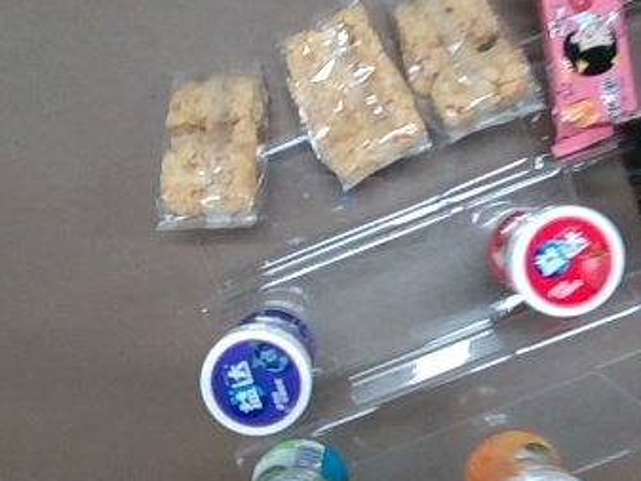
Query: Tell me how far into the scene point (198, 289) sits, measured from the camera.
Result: 21.1 in
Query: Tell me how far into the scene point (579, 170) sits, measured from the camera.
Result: 19.3 in
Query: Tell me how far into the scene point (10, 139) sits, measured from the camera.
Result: 21.3 in
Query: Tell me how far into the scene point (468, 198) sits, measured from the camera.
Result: 20.4 in
